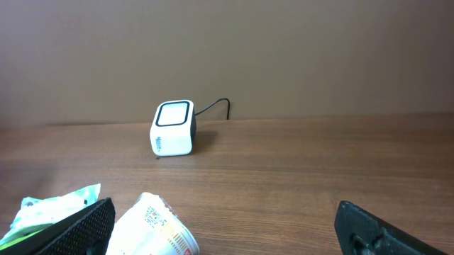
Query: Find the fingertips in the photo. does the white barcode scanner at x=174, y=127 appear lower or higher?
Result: Higher.
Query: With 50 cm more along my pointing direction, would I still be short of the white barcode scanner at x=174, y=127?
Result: No.
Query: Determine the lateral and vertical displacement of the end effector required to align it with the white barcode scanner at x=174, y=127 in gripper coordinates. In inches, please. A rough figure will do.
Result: 4 in to the left; 5 in down.
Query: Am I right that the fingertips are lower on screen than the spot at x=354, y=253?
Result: No.
